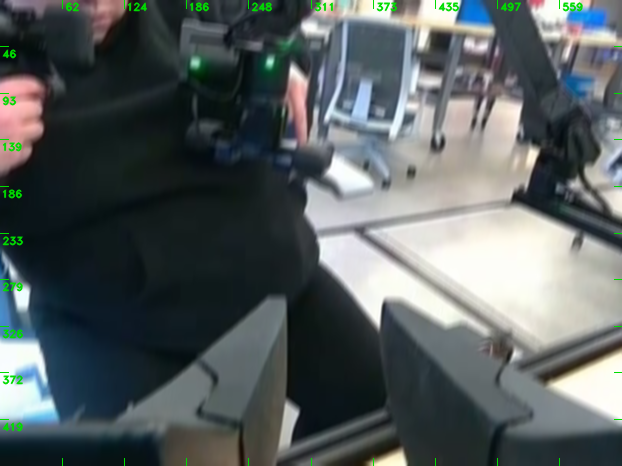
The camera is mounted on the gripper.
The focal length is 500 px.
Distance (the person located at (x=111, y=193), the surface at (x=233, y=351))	39.0 cm
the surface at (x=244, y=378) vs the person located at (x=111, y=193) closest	the surface at (x=244, y=378)
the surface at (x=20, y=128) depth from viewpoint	34.5 cm
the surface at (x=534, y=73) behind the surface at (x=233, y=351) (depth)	60.0 cm
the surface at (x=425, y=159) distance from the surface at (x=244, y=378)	407.2 cm
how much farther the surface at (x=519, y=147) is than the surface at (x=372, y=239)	218.3 cm
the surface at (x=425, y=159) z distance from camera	399.3 cm
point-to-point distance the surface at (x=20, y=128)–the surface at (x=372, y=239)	227.2 cm
